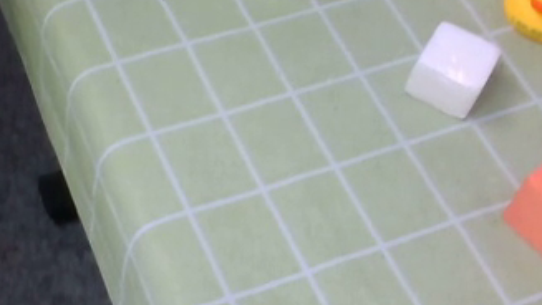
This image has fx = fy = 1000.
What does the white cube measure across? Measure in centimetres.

Around 3.4 cm.

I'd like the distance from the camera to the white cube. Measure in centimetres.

Around 51.0 cm.

